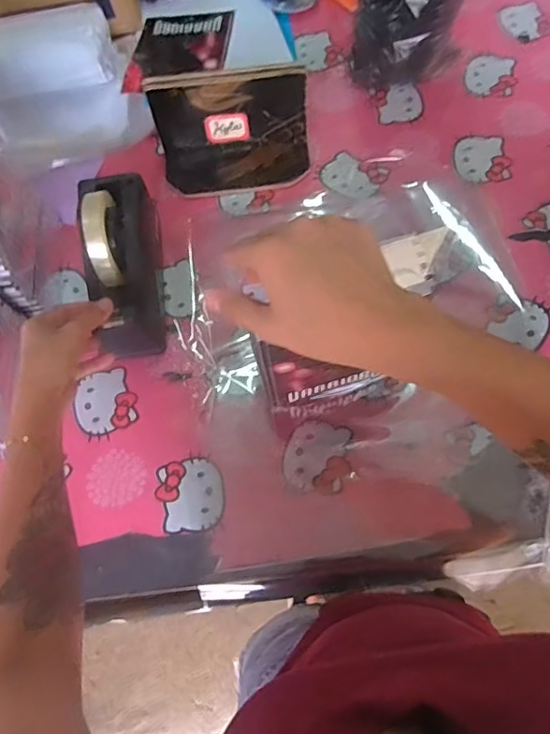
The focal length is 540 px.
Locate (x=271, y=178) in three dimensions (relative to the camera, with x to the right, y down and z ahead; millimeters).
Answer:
(-5, -260, 745)

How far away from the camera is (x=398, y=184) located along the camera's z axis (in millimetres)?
724

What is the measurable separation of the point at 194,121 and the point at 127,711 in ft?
4.373

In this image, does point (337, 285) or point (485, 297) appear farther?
point (485, 297)

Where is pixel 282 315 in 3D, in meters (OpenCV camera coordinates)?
(0.005, -0.031, 0.324)

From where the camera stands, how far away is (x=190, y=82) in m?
0.659

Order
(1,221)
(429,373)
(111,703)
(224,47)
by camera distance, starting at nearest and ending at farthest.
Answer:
(429,373) → (1,221) → (224,47) → (111,703)

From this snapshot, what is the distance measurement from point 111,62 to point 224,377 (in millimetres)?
541

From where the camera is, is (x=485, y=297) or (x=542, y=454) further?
(x=485, y=297)

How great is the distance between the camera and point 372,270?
32.1 centimetres

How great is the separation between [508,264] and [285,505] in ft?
1.284

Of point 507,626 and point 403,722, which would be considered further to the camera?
point 507,626

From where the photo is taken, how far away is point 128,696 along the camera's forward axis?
132.8cm

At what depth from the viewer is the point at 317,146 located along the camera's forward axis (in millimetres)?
765

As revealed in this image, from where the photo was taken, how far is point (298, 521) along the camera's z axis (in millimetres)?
603

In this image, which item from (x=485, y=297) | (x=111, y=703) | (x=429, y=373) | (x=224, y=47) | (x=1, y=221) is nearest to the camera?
(x=429, y=373)

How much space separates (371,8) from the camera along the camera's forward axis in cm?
70.3

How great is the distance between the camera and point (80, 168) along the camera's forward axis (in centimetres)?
75.7

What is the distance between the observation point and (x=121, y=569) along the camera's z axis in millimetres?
567

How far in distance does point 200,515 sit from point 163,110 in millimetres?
504

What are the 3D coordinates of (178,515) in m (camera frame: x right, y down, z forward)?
(-0.105, 0.161, 0.585)

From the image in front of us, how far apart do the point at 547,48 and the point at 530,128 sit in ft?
0.507

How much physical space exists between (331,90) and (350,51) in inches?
2.93
